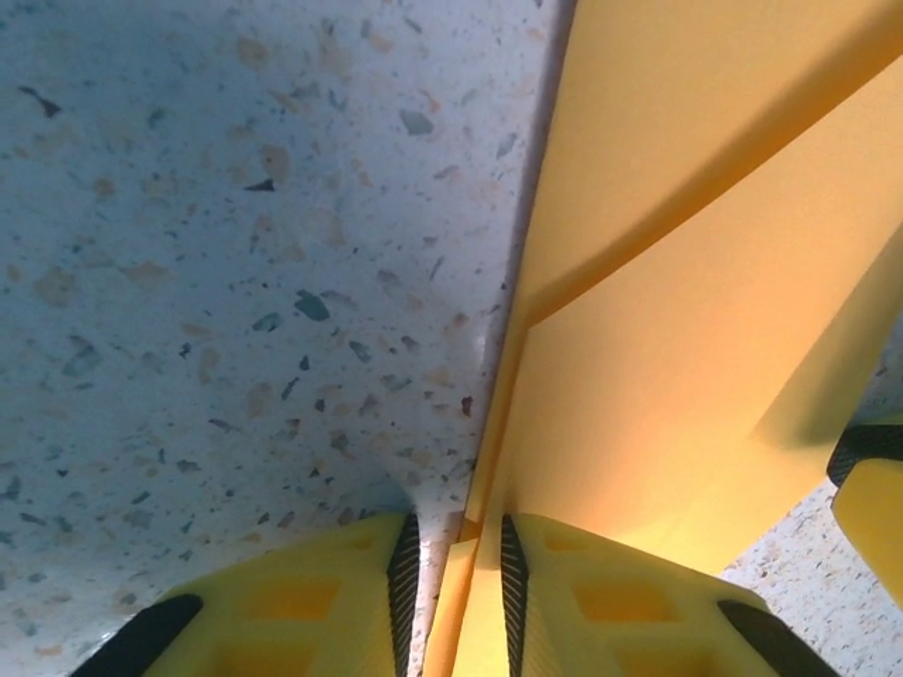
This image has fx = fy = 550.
Determine how far the end effector tips are from the paper plane located at (x=679, y=354).
A. 5.0cm B. 2.5cm C. 10.0cm
A.

